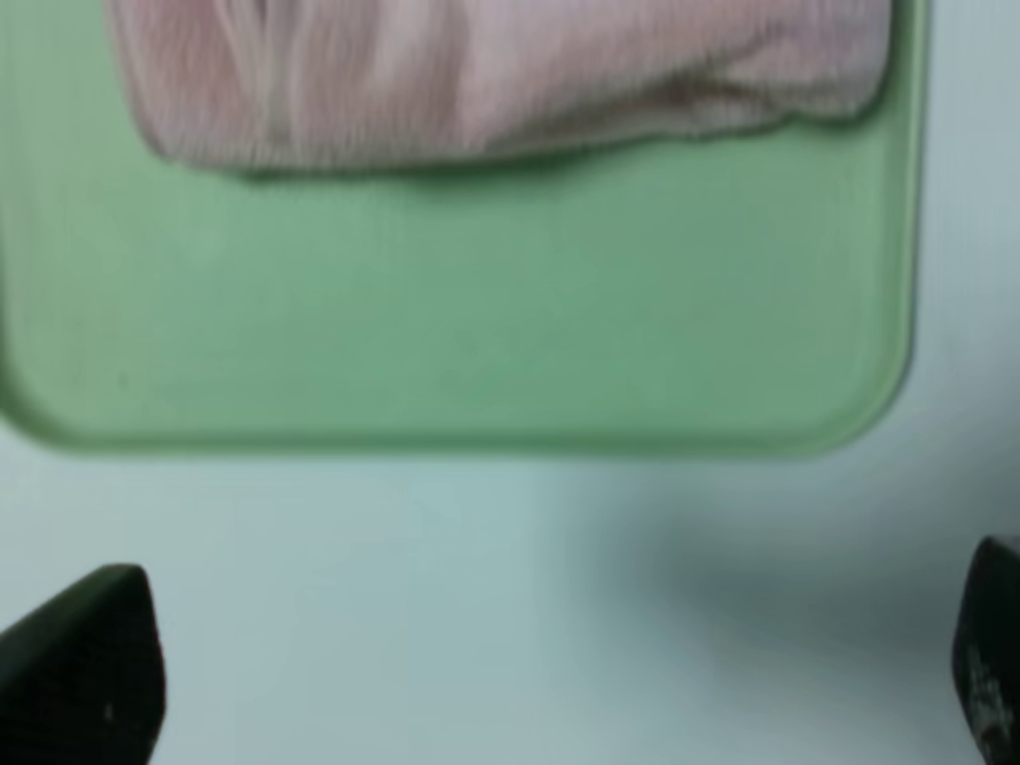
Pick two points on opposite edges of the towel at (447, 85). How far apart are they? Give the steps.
Physical span ≈ 20.0 cm
Opposite edges: (125, 85), (878, 85)
Apparent span = 878 − 125 = 753 px
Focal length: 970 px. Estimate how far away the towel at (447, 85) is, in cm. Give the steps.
Distance from the camera = focal length × physical span ÷ apparent span = 970 × 20.0 ÷ 753 = 25.8 cm
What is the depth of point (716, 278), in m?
0.271
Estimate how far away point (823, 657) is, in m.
0.288
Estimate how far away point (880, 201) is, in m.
0.264
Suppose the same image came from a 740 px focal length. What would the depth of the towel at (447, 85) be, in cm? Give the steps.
Distance from the camera = focal length × physical span ÷ apparent span = 740 × 20.0 ÷ 753 = 19.7 cm
